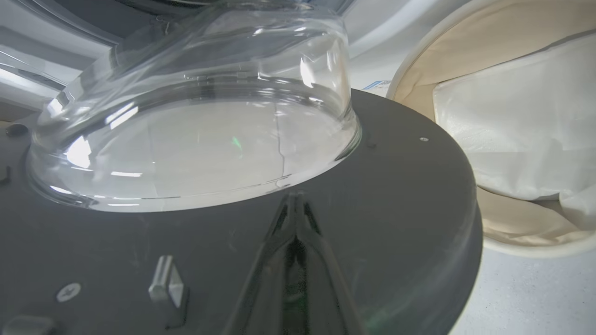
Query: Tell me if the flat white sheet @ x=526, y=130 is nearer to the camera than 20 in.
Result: yep
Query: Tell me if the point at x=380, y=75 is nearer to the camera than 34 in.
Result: yep
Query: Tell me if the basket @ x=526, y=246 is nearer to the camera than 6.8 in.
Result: nope
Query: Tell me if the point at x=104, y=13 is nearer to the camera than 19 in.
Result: yep
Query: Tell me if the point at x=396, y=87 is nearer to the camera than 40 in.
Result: yep
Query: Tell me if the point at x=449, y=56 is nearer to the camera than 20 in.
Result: yep
